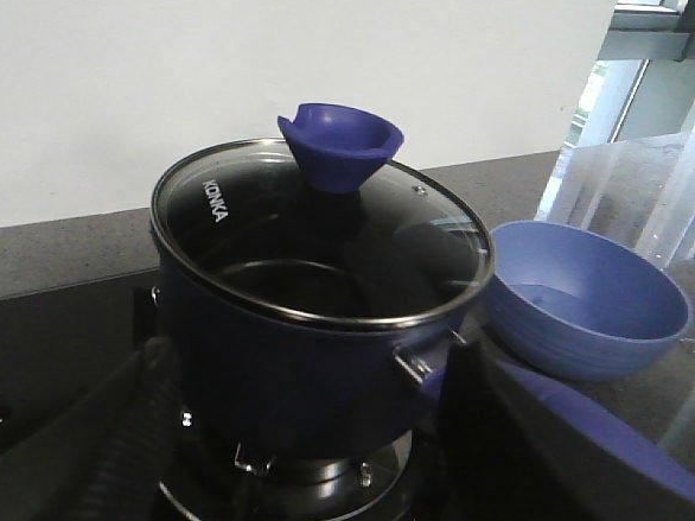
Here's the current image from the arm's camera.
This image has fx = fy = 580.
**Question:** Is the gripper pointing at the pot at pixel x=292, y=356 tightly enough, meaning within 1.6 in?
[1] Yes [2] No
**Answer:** 2

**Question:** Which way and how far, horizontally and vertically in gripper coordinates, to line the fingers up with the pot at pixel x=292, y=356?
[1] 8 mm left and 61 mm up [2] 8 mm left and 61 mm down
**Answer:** 2

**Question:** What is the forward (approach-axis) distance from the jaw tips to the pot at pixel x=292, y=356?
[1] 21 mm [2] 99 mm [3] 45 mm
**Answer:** 2

